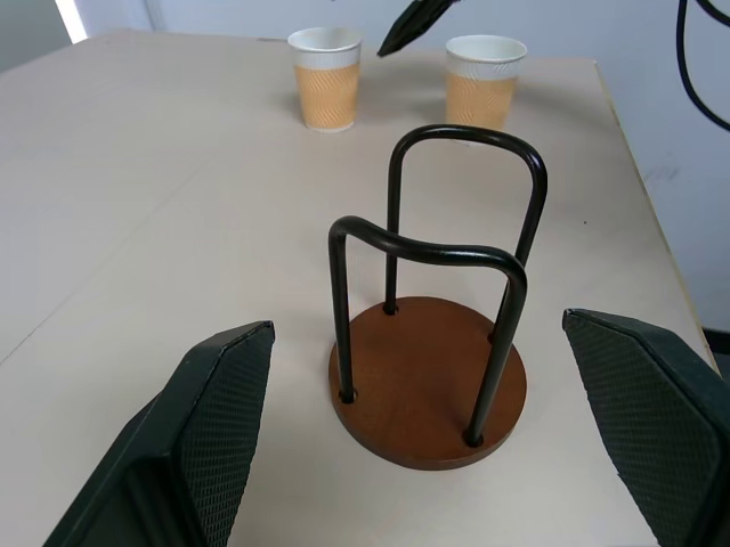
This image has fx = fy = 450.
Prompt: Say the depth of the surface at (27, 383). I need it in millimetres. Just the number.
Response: 231

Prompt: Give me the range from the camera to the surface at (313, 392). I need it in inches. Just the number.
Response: 8.8

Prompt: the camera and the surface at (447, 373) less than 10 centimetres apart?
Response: No.

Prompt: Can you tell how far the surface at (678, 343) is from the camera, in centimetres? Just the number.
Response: 7.6

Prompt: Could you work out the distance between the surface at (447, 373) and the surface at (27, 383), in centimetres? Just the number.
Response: 21.7

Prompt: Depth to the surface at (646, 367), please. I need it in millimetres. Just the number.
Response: 73

